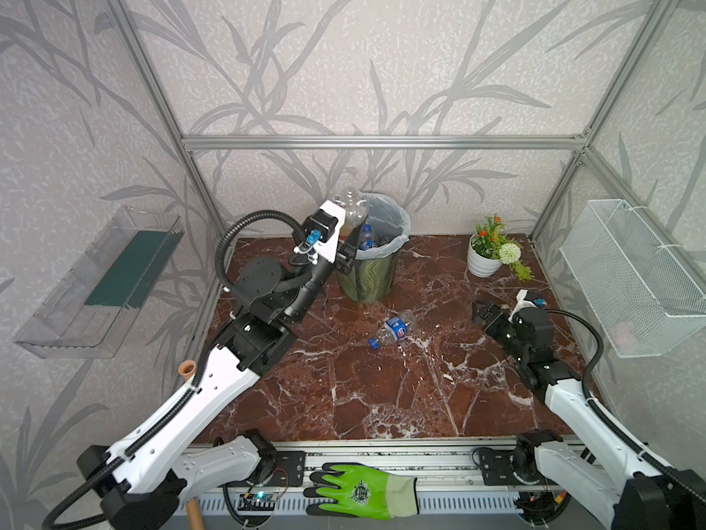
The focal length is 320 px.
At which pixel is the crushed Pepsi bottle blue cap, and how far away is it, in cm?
(396, 328), 94.1 cm
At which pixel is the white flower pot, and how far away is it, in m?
(481, 266), 1.053 m
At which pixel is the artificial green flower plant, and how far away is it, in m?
(491, 238), 1.009 m
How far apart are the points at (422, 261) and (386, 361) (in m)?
0.398
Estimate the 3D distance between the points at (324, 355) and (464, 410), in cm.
40.5
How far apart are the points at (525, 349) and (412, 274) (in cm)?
52.9
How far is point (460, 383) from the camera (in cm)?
88.4
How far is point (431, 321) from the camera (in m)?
1.005
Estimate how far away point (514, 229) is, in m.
1.260
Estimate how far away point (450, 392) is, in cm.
86.8
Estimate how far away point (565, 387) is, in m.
0.564
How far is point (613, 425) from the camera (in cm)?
47.9
